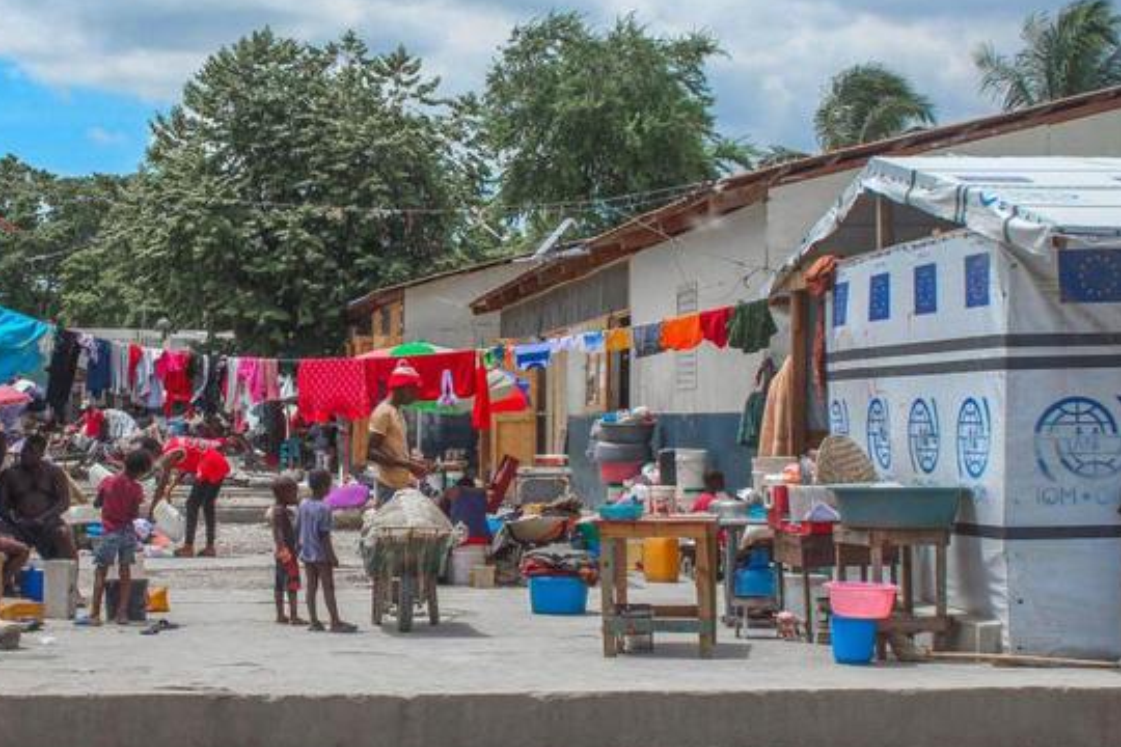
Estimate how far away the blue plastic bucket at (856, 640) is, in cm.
1009.4
